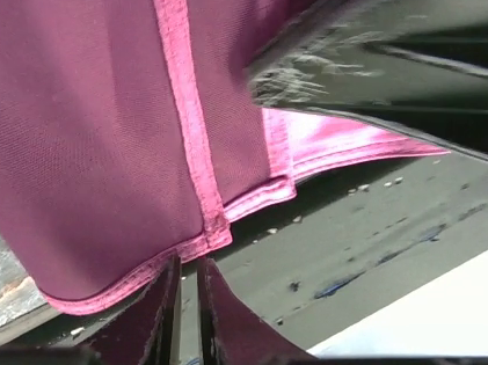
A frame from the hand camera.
> How much lateral travel brings the tool tip in line with the cloth at <68, 66>? A rough figure will do.
0.03 metres left.
> Is the cloth at <68, 66> beyond where the jaws end up after a 0.03 metres advance along their pointing direction?
No.
